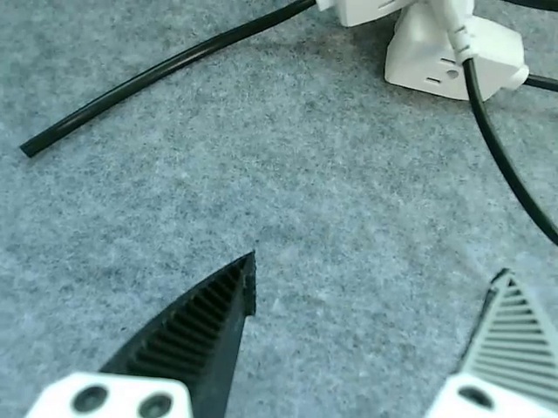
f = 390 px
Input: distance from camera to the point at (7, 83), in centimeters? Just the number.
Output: 14.9
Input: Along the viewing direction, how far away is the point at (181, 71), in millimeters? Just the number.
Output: 162
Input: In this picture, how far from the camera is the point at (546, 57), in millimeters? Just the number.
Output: 193
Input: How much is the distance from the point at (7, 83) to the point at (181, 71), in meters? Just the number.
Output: 0.065
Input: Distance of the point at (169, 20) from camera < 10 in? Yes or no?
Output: yes
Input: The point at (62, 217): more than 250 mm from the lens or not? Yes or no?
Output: no
